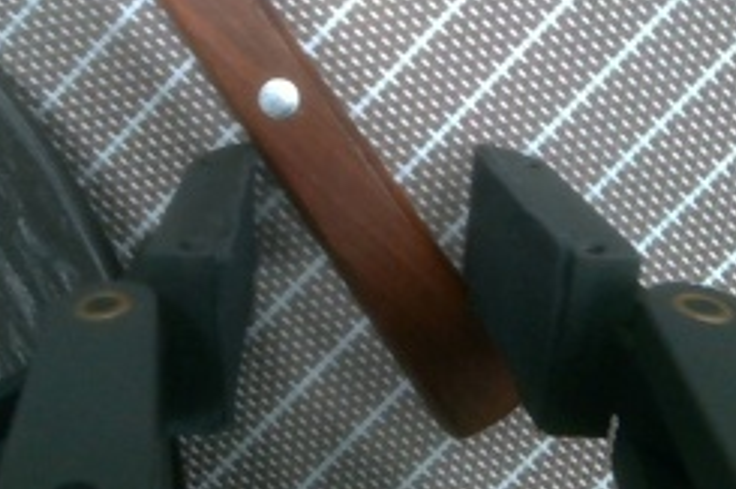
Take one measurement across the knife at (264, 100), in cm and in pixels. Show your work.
Real size ≈ 1.5 cm
Edges: (237, 119), (314, 67)
Size in pixels = √((314 - 237)² + (119 - 67)²) = 93 px
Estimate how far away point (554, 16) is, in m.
0.10
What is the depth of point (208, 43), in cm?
10.0
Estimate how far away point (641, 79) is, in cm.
10.5
